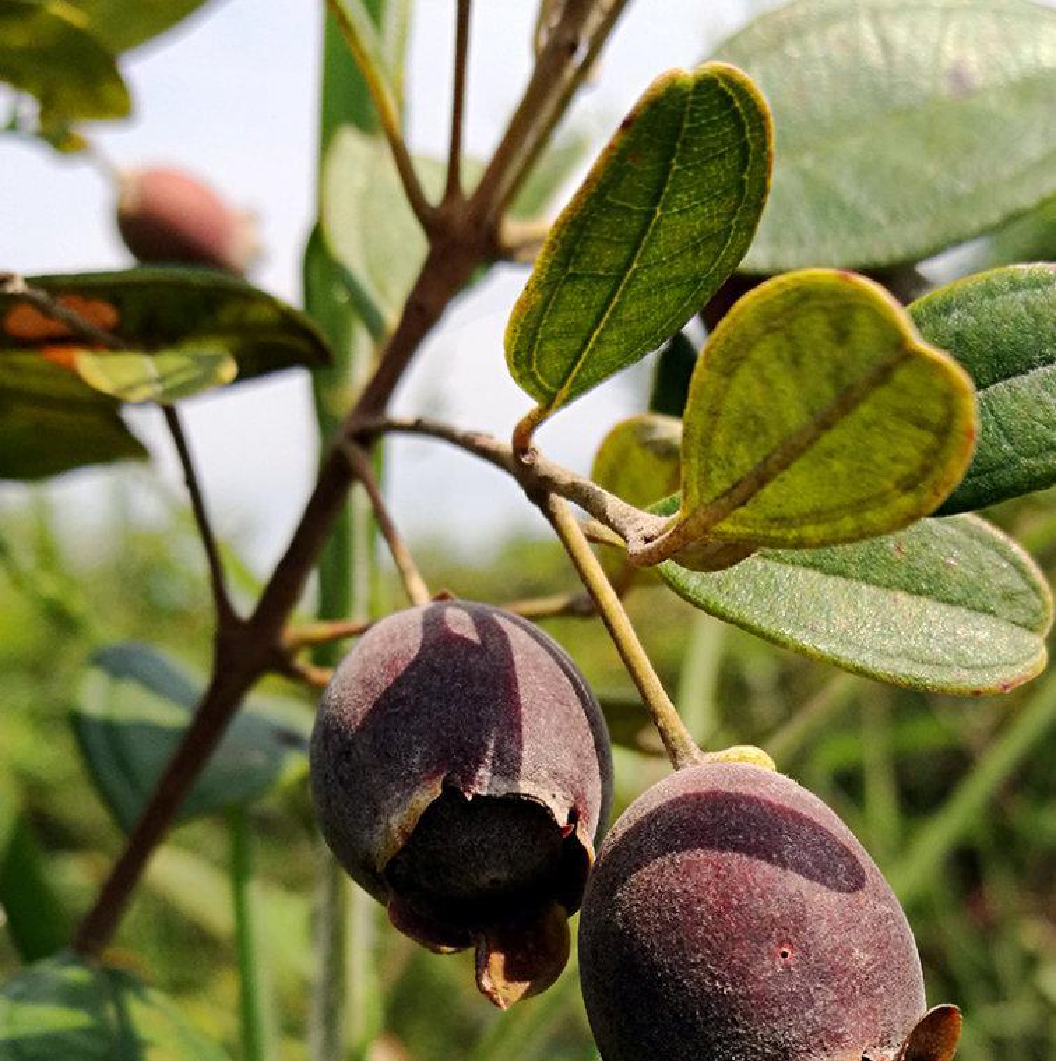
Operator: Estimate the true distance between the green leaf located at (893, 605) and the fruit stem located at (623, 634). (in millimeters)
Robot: approximately 13 mm
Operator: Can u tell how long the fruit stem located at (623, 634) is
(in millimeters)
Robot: approximately 13 mm
